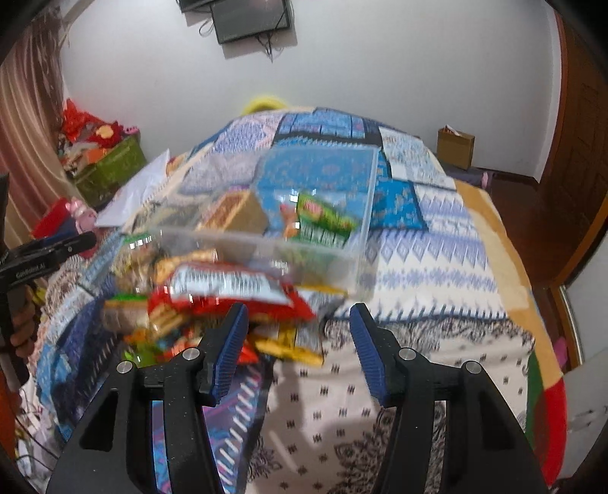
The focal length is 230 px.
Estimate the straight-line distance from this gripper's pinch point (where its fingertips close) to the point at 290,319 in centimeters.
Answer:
2.8

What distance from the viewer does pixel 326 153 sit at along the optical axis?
1.258 feet

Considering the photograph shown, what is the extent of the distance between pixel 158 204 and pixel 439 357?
50.1 cm

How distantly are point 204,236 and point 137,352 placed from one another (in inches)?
5.04

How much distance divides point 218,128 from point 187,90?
341 millimetres

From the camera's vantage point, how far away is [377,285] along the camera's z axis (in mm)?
216

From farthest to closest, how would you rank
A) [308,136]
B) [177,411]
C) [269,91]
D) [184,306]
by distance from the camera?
[269,91]
[308,136]
[184,306]
[177,411]

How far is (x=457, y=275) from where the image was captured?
19.5cm

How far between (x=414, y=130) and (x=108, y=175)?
1917 mm

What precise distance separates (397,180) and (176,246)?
31.7 centimetres

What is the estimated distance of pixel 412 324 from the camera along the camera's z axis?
175mm

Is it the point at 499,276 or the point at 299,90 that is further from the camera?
the point at 299,90

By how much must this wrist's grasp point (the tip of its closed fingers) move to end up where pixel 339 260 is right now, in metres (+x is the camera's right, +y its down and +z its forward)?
(0.031, -0.030, 0.048)

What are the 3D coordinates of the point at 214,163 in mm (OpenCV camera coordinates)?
(-176, -189, 453)

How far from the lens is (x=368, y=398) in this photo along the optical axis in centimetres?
13.9

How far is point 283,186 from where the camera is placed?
34.7cm

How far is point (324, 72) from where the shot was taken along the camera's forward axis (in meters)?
0.978

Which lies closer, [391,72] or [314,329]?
[314,329]

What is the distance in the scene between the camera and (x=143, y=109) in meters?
1.135

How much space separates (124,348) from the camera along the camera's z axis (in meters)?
0.201

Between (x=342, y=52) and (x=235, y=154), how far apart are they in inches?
39.23

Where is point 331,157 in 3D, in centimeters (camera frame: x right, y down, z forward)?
(5.8, -16.1, 37.4)

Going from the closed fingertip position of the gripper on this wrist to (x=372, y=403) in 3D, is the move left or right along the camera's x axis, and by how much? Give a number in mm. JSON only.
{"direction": "right", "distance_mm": 52}

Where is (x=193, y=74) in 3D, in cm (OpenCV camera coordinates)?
(-61.8, -105.4, 99.5)

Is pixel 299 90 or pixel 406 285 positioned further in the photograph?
pixel 299 90

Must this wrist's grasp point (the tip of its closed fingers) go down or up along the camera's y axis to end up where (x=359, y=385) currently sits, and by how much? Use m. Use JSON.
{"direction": "down", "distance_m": 0.060}

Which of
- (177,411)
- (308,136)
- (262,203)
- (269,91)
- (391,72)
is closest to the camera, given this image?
(177,411)
